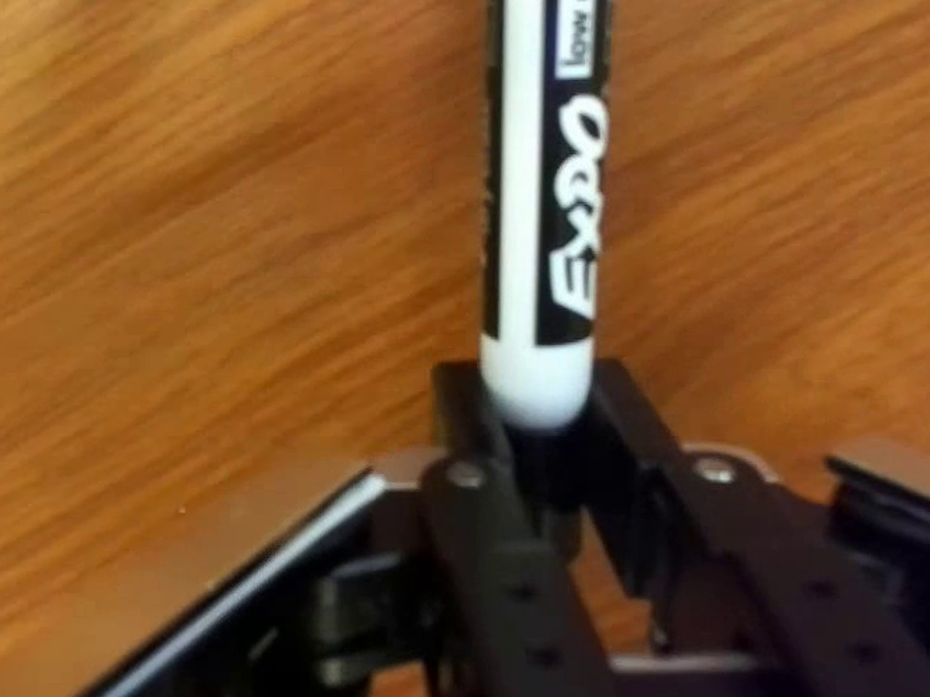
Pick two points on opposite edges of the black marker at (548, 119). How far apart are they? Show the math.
Actual size ≈ 1.6 cm
Edge pixels: (490, 119), (609, 120)
Size in the image = √((609 - 490)² + (120 - 119)²) = 119 px
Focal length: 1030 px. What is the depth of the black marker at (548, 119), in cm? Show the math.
Depth = focal length · actual size / size in the image = 1030 · 1.6 / 119 = 13.8 cm
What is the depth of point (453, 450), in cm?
13.8
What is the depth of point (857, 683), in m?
0.082
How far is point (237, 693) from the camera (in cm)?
10.7
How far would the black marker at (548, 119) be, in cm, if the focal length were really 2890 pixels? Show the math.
Depth = focal length · actual size / size in the image = 2890 · 1.6 / 119 = 38.9 cm
